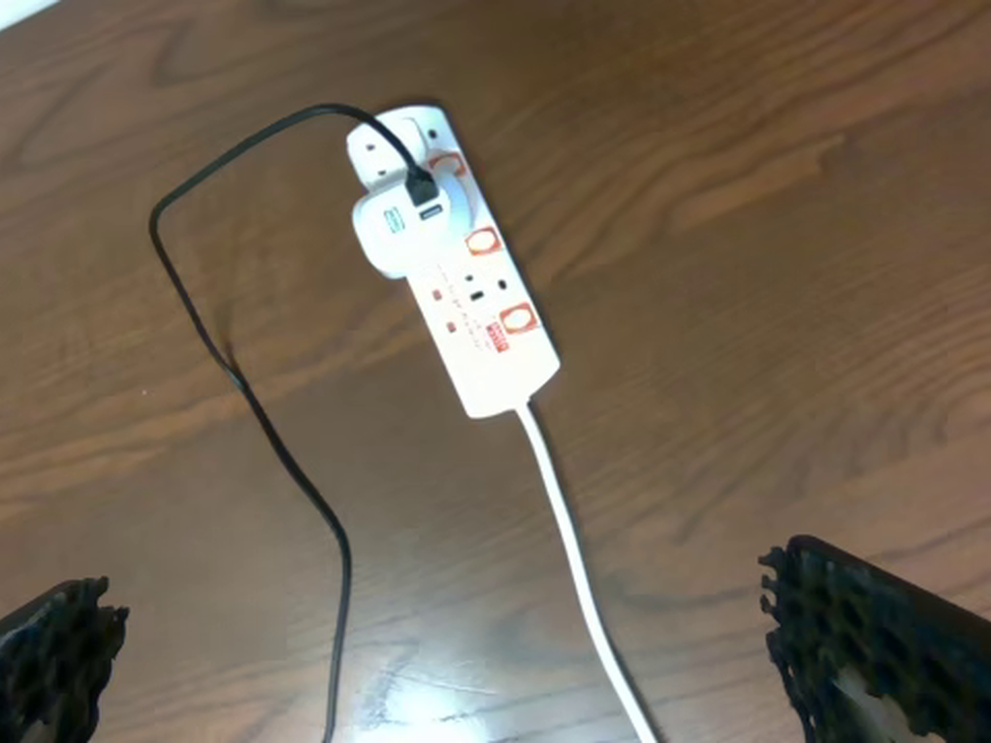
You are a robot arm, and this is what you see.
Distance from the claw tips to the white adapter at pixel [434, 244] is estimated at 0.317 meters.
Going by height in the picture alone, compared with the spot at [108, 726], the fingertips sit higher.
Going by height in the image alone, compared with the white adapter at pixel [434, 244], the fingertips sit lower.
